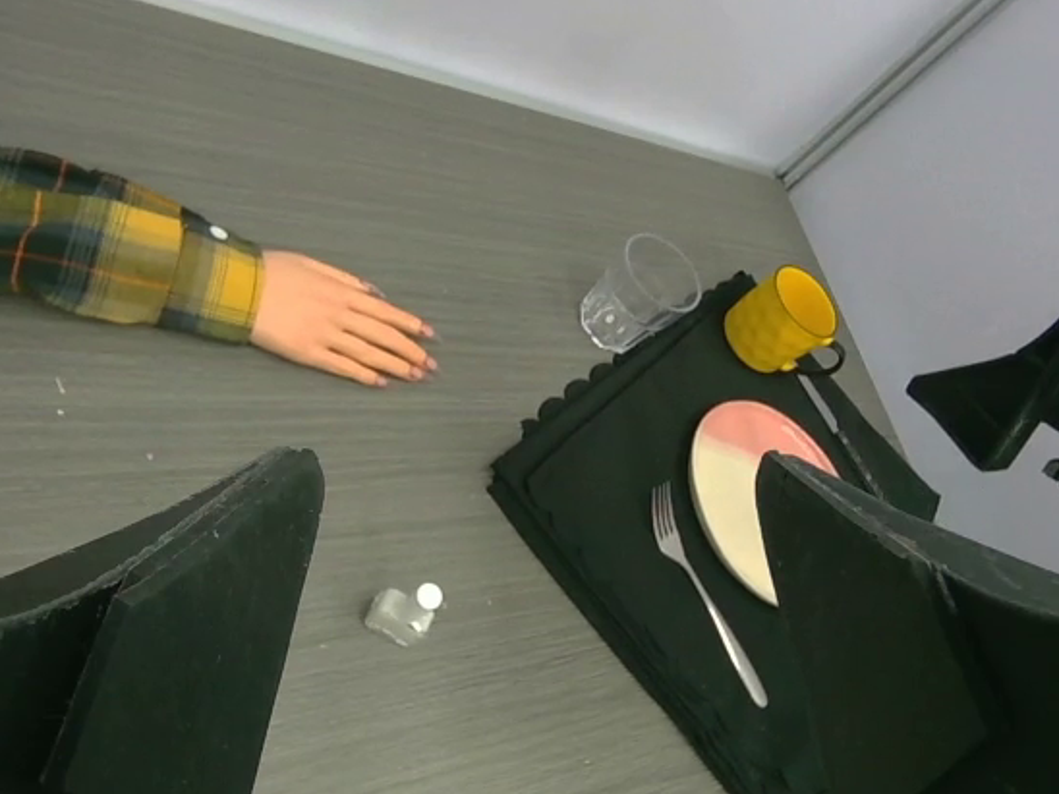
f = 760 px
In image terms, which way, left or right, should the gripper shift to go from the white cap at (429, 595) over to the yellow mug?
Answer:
Right
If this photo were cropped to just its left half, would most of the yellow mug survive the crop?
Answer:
No
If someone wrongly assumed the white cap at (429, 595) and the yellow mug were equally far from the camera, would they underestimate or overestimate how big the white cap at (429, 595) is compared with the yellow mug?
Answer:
Overestimate
